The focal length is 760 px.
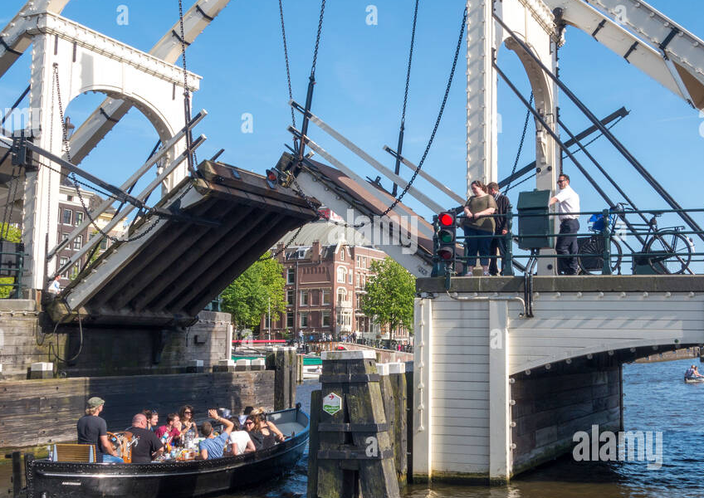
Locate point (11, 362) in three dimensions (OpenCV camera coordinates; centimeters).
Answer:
(-788, 263, 1786)

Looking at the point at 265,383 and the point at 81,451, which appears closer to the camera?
the point at 81,451

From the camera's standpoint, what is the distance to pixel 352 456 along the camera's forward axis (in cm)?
1135

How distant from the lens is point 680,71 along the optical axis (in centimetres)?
1507

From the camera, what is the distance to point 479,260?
1448cm

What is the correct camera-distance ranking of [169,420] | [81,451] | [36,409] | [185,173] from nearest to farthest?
[81,451], [169,420], [36,409], [185,173]

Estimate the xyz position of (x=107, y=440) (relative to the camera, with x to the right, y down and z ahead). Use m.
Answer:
(-3.92, 3.07, 12.30)

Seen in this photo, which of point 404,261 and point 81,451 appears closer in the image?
point 81,451

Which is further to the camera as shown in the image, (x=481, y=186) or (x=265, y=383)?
(x=265, y=383)

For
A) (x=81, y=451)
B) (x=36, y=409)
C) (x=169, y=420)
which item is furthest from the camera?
(x=36, y=409)

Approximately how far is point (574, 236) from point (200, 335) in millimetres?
13570

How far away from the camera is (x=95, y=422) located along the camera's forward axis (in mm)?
12356

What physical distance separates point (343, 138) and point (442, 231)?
4.74 m

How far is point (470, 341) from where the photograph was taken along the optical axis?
44.4ft

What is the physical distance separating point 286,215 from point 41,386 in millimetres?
6949

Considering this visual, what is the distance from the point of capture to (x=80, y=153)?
23767mm

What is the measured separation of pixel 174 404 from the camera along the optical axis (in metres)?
21.0

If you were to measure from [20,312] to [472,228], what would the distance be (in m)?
10.9

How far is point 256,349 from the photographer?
222 feet

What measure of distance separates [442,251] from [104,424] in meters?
6.34

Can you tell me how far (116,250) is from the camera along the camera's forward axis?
17865 millimetres

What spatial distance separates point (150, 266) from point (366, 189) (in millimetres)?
5780

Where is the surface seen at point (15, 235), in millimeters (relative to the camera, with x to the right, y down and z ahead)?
(-19483, -776, 44903)
